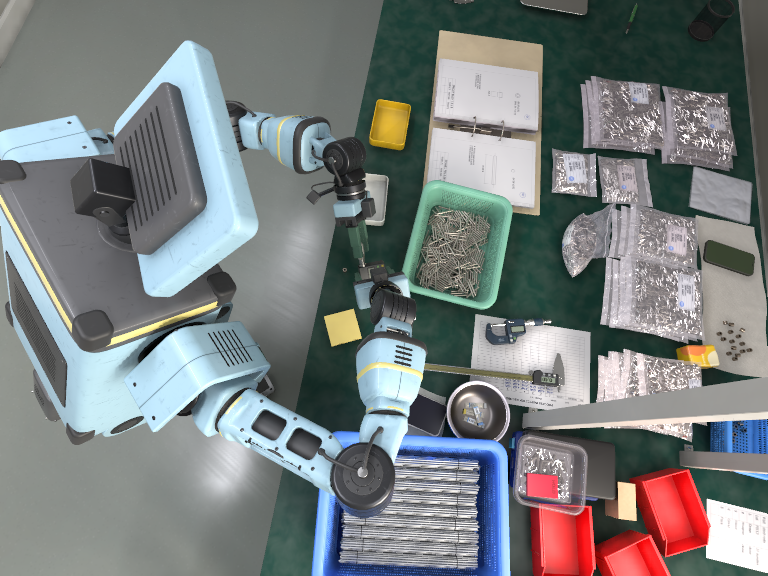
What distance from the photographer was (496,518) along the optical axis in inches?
38.21

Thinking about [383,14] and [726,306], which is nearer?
[726,306]

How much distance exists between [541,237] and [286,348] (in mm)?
1101

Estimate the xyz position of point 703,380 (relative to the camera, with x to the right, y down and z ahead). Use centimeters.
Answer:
(80.0, 23.2, 118.0)

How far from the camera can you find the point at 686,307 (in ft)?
3.83

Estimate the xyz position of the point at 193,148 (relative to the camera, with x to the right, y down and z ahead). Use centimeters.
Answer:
(-25.5, -18.7, 63.1)

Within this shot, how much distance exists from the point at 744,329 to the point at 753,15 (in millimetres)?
2129

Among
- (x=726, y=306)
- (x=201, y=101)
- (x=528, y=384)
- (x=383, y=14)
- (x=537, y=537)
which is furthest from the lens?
(x=383, y=14)

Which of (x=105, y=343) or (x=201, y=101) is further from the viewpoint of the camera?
(x=105, y=343)

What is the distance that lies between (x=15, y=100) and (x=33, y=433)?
152.7cm

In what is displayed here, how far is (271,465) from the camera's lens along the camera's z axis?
176.6 centimetres

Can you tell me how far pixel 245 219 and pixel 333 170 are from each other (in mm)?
400

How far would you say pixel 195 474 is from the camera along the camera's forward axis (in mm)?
1742

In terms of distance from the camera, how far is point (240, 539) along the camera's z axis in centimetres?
168.5

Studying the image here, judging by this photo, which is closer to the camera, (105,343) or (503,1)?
(105,343)

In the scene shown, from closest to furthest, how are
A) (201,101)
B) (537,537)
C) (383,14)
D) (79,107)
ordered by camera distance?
1. (201,101)
2. (537,537)
3. (383,14)
4. (79,107)

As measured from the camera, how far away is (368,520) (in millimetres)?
981

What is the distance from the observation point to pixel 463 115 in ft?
4.42

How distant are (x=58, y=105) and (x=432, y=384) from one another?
87.29 inches

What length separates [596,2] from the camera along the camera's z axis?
1.55m

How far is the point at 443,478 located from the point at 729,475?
2.283ft

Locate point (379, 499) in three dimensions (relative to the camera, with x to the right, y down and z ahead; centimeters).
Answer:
(-0.6, 30.2, 67.2)

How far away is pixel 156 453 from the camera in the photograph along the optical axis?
1756 millimetres
